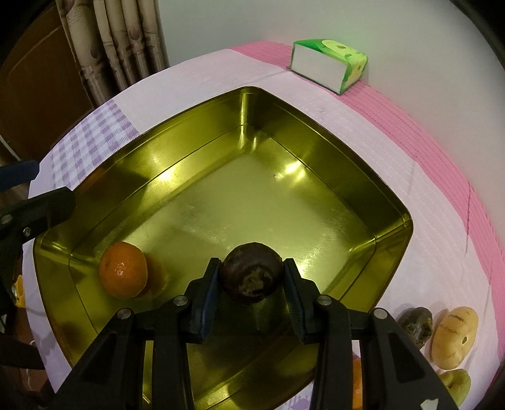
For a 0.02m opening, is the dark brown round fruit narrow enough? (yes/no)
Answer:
No.
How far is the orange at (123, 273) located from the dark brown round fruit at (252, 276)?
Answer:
Approximately 0.078m.
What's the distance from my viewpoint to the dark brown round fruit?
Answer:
Approximately 0.103m.
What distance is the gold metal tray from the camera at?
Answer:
Approximately 0.132m.
